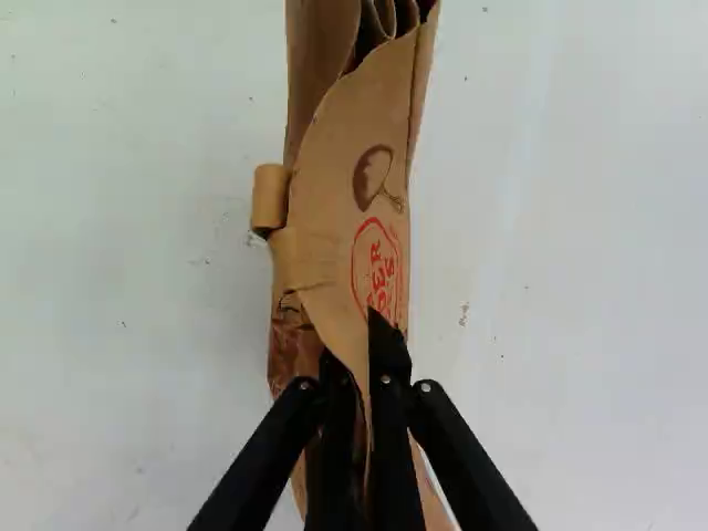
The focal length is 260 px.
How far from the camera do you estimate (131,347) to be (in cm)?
34.7

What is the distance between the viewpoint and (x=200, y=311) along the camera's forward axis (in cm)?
36.4

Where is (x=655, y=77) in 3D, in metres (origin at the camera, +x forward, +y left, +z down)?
(0.531, -0.622, -0.422)

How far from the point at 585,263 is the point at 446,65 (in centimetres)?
43.1

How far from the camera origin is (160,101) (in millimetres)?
358

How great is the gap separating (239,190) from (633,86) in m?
0.79

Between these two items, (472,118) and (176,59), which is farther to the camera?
(472,118)

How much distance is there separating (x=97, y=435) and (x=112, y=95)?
0.46 metres

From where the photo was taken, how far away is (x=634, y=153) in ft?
1.68

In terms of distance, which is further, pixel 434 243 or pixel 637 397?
pixel 637 397

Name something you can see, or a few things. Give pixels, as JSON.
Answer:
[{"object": "grocery bag", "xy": [344, 139]}]

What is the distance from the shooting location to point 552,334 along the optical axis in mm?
470

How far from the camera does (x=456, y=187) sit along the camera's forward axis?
0.44 metres

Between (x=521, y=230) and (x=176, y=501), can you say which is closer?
(x=176, y=501)

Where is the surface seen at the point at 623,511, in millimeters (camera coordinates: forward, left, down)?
(501, -524, 477)

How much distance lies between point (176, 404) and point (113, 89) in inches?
17.21

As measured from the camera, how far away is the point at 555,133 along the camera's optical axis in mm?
477

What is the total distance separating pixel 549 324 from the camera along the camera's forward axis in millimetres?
469
